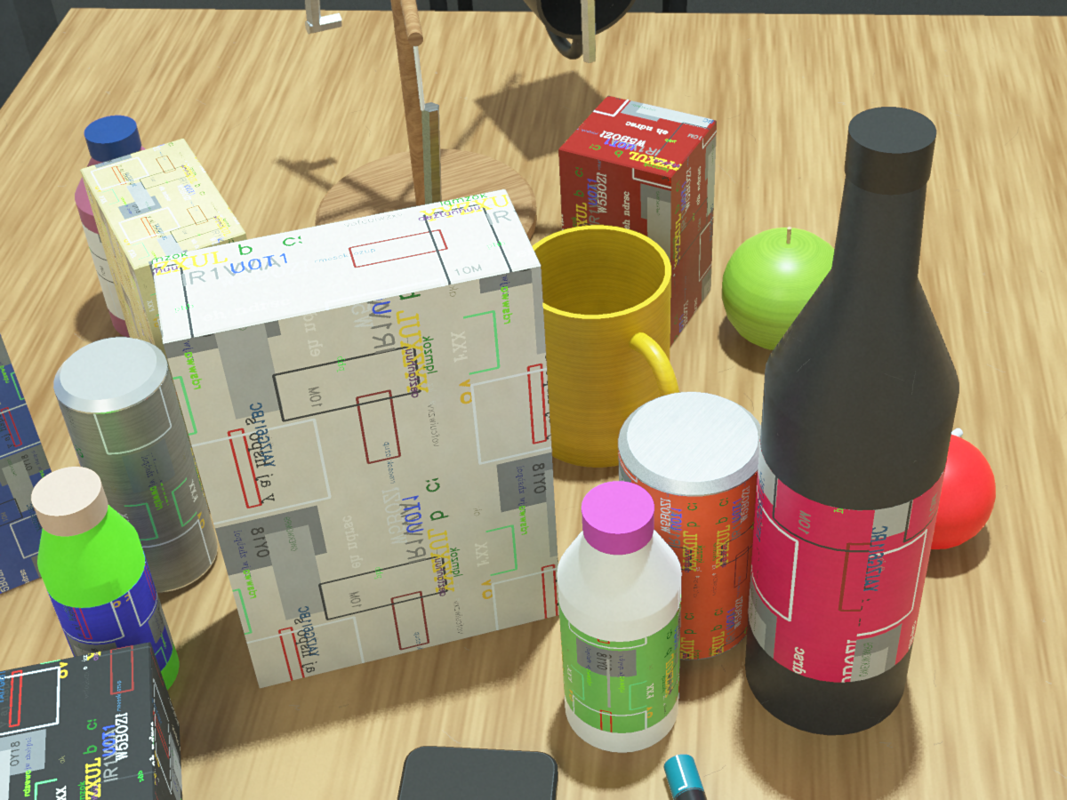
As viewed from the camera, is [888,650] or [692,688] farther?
[692,688]

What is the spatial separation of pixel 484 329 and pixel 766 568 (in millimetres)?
160

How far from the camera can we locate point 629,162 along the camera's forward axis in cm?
83.8

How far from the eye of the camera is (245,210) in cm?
104.0

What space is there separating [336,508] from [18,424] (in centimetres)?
17.8

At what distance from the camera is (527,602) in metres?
0.75

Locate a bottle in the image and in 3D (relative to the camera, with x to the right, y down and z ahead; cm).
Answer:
(98, 571), at (-19.2, 7.6, 67.1)

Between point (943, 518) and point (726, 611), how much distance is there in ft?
0.40

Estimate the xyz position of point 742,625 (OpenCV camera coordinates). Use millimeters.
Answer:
(101, 108, 730)

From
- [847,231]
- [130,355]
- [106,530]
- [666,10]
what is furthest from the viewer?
[666,10]

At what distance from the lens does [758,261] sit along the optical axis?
0.86 metres

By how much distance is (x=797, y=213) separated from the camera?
100.4 cm

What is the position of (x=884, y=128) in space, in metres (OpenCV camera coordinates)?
(0.122, -0.094, 0.527)

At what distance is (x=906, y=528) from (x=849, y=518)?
27 mm

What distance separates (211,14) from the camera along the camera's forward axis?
49.31 inches

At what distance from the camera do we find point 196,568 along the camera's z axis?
2.562ft

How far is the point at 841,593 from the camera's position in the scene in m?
0.63

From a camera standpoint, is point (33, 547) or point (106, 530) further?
point (33, 547)
